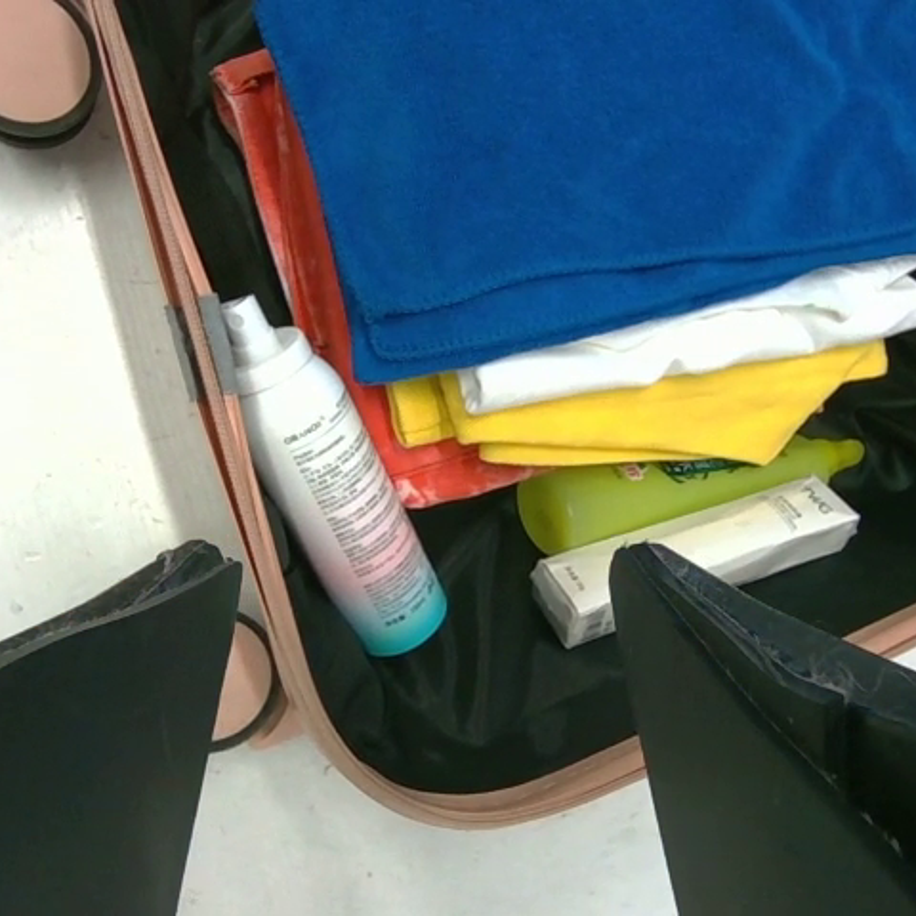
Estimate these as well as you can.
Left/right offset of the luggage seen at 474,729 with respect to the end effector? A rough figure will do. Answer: My estimate is 2 cm to the right.
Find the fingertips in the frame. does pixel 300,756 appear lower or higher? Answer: Pixel 300,756 is lower in the frame.
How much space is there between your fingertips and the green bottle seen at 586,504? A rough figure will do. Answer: About 24 cm from the green bottle seen at 586,504.
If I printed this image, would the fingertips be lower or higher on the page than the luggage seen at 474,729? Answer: The fingertips are higher in the image.
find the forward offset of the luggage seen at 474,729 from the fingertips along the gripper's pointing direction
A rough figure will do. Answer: Approx. 5 cm.
